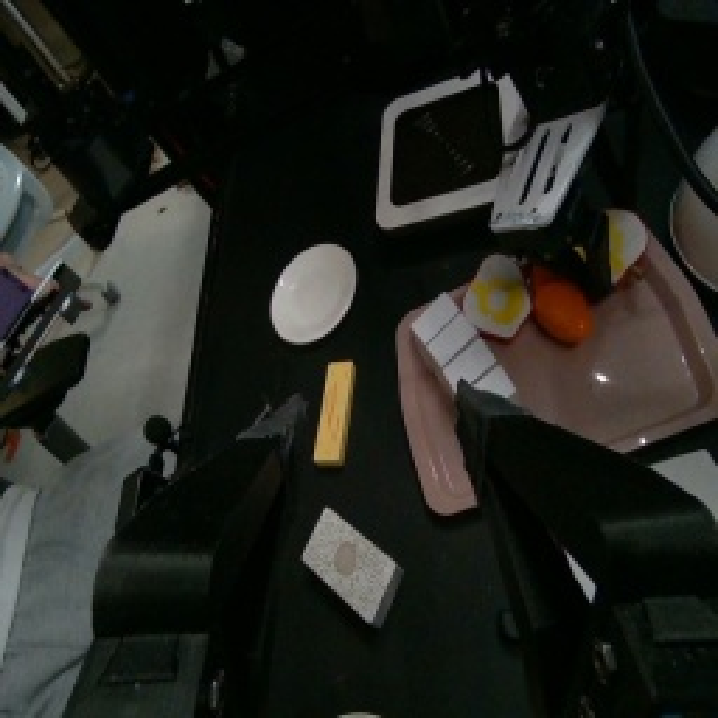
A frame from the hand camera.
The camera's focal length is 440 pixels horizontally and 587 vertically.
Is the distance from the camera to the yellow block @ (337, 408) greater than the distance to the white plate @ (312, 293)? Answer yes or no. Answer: no
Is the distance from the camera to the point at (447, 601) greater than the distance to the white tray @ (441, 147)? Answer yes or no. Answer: no
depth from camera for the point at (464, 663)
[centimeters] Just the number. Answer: 28.9
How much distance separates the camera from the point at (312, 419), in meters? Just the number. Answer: 0.427
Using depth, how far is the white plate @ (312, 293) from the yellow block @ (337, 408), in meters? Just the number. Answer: 0.130
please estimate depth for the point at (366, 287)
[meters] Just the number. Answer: 0.470
